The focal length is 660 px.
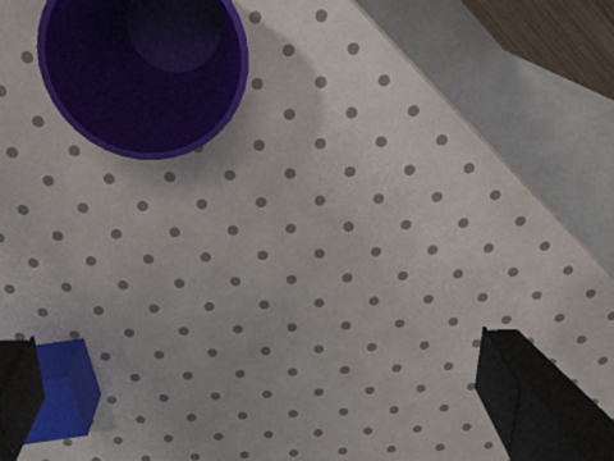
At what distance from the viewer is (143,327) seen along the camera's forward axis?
1.423 ft

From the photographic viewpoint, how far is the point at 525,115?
1365 millimetres

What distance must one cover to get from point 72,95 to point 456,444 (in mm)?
373

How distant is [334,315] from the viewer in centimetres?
44.1

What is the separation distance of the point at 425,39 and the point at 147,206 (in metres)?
1.009

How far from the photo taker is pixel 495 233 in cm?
42.5

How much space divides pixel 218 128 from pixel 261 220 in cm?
14.7

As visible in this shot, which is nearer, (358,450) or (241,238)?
(241,238)

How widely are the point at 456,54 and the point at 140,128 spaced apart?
3.667ft

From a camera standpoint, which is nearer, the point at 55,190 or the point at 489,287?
the point at 55,190

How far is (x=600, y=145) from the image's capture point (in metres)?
1.404

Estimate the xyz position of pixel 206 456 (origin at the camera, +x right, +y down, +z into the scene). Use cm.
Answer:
(-7.4, 16.6, 48.2)

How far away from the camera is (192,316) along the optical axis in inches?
17.05

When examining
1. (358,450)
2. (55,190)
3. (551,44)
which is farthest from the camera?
(551,44)

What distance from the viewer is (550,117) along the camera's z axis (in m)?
1.370

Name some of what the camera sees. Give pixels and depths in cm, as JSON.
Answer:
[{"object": "cup", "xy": [143, 71], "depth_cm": 34.8}]

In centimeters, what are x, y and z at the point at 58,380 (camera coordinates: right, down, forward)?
(-15.1, 9.1, 39.4)

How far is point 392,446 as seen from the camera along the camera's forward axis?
490 millimetres
